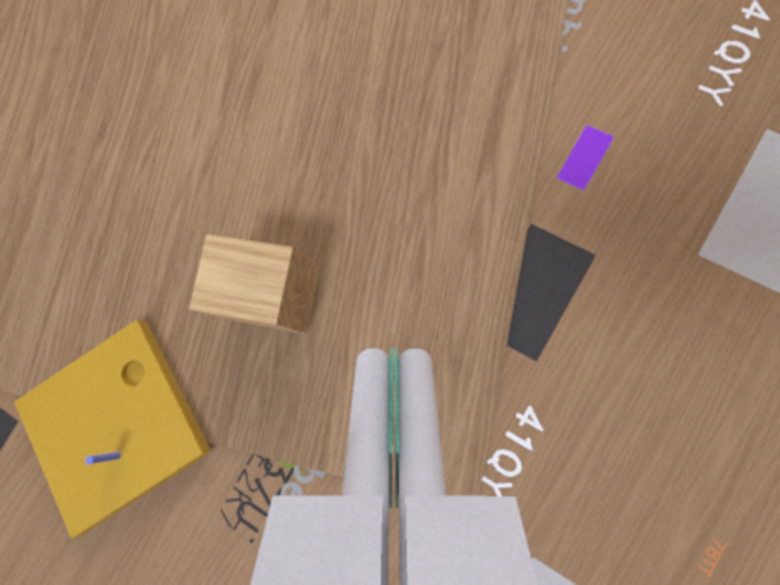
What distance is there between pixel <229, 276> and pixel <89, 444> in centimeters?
14 centimeters.
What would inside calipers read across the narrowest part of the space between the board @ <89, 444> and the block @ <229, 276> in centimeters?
5 centimeters.
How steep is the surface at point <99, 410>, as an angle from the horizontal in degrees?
0°.
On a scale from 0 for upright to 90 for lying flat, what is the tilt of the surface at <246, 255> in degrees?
90°.
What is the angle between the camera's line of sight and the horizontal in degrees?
75°.
